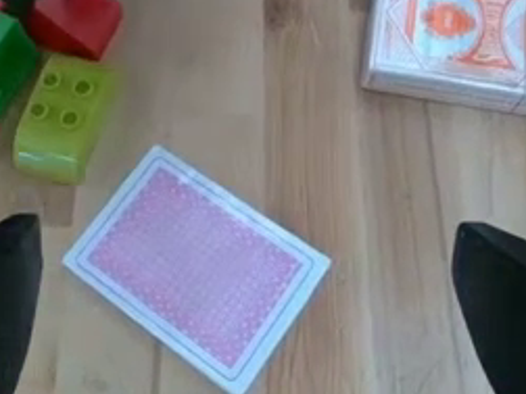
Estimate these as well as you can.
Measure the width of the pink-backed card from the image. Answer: 0.091 m
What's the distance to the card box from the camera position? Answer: 0.313 m
